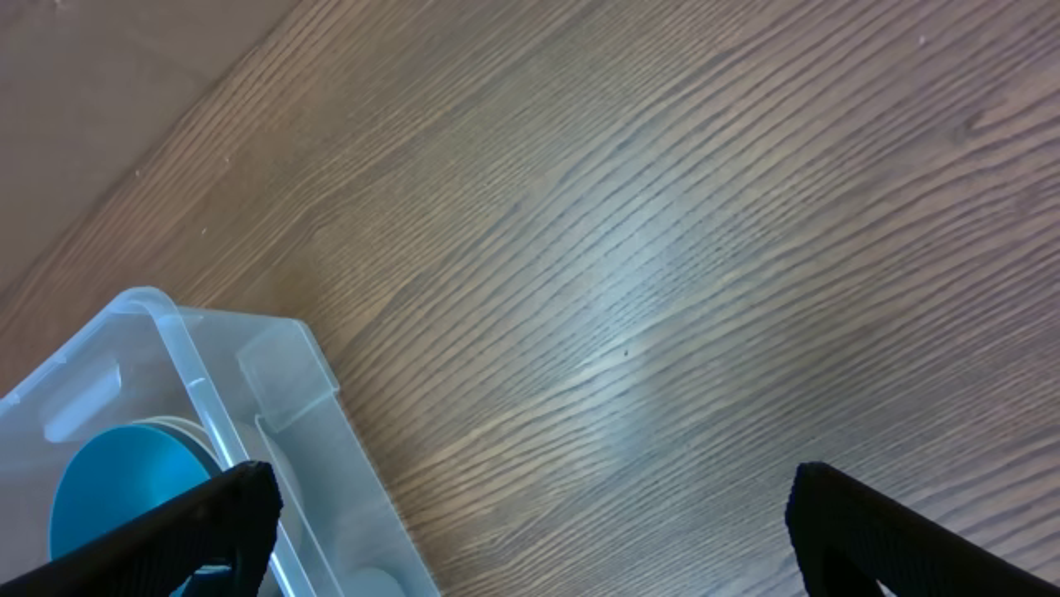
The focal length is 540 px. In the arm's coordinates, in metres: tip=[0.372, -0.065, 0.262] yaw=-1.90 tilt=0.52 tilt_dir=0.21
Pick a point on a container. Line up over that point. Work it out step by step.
Container: pixel (86, 392)
Spot straight below the gripper: (642, 354)
Error right in the picture ≈ -0.368 m
Error up in the picture ≈ -0.030 m
Picture right, in the arm's axes = (cos(yaw), sin(yaw)) = (cos(-1.90), sin(-1.90)) = (-0.323, -0.946)
Picture up, in the arm's axes = (-sin(yaw), cos(yaw)) = (0.946, -0.323)
Move = error right × picture right + error up × picture up = -0.368 × (-0.323, -0.946) + (-0.030) × (0.946, -0.323) = (0.090, 0.358) m
Target = tip + move = (0.372, -0.065) + (0.090, 0.358) = (0.462, 0.293) m
Distance to move = √(0.090² + 0.358²) = 0.369 m
Lined up before the move (within 0.02 m)? 0.369 ≥ 0.02, so no
